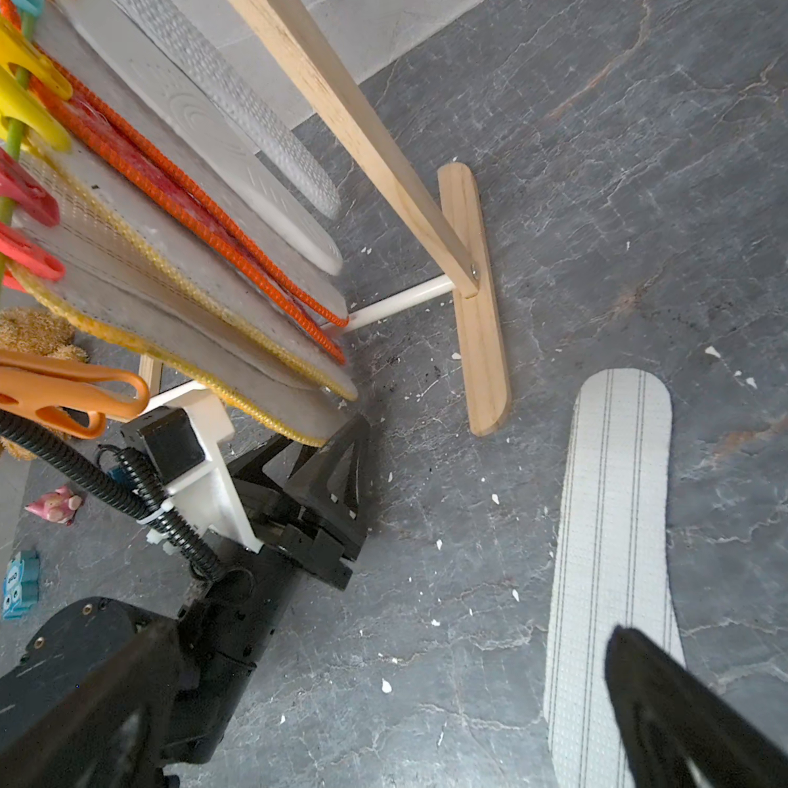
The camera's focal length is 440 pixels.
From the fingertips, how far forward (along the gripper axis) is the orange clip (cm)?
Roughly 6.4 cm ahead of the tips.
Relative to the gripper's current aim, how far over and up or down is the orange clip (cm)?
Slide 11.9 cm left and 2.8 cm up.
